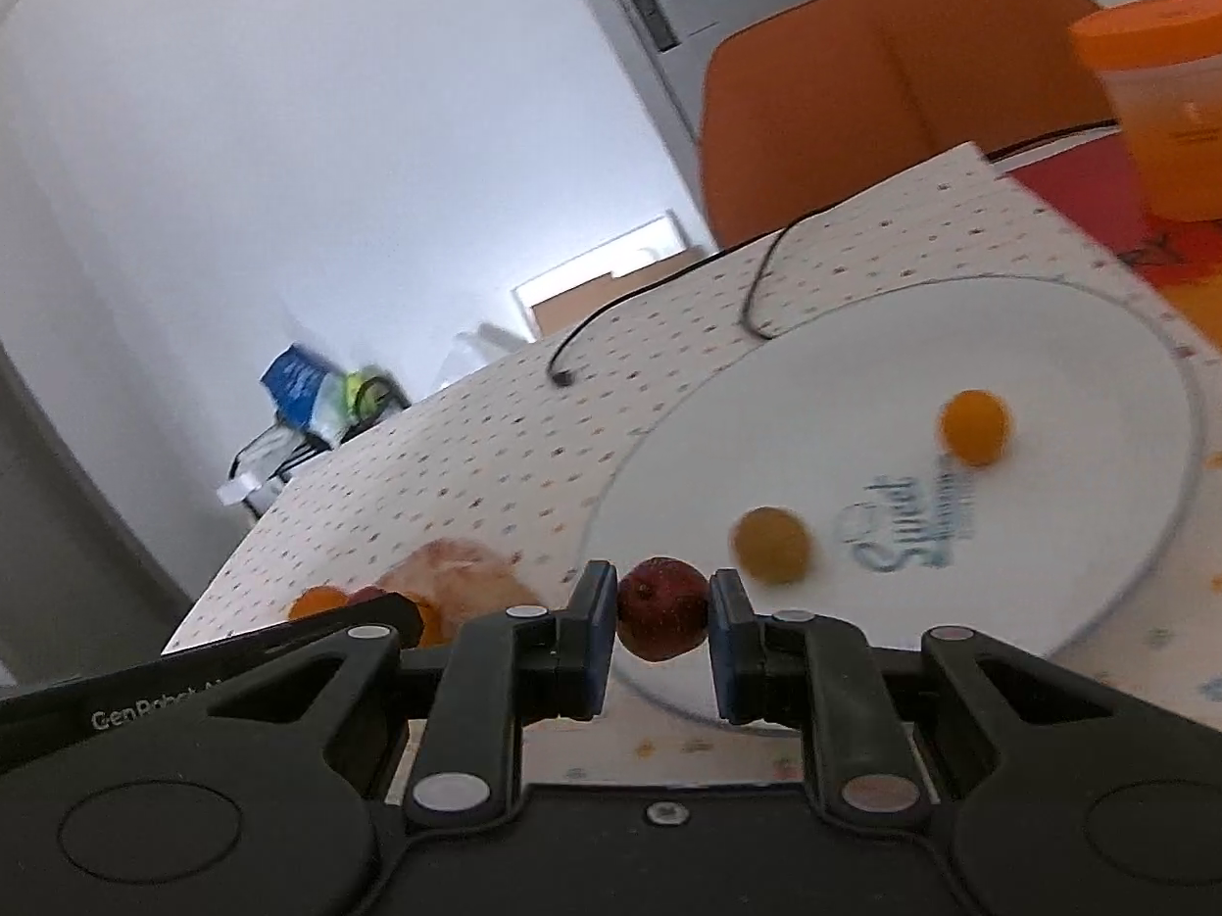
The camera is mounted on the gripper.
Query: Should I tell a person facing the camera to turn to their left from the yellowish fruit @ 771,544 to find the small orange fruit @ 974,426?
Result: yes
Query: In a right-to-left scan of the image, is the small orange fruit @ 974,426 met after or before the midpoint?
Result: before
